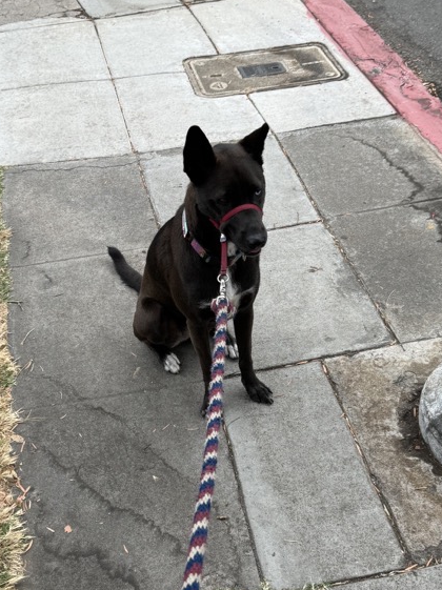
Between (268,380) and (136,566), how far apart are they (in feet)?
3.90

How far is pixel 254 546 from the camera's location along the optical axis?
313cm

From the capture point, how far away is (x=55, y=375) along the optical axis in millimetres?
4034

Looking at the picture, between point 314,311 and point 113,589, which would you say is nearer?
point 113,589

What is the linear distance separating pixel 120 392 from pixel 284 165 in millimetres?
2304

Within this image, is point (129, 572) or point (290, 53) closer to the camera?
point (129, 572)

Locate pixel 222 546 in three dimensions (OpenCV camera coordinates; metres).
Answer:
(0.01, 0.99, 3.14)

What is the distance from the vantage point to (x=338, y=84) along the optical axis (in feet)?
21.3

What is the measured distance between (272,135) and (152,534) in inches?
136

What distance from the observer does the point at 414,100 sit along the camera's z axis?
6.26m

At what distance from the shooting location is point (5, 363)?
407 cm

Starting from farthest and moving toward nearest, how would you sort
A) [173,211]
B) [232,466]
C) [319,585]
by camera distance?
[173,211] > [232,466] > [319,585]

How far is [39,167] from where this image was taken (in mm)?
5694

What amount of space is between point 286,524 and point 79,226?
2.57m

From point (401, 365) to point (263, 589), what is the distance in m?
1.43

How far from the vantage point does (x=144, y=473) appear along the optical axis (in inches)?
138

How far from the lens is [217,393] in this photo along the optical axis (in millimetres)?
2543

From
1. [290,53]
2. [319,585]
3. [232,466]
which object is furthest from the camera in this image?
[290,53]

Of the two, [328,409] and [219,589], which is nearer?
[219,589]

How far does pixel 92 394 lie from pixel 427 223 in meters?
2.32

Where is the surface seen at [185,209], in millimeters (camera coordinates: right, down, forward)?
(-145, -346, 3357)

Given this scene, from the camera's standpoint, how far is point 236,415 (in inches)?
147

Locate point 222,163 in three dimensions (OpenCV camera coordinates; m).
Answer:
(0.01, -0.50, 3.13)
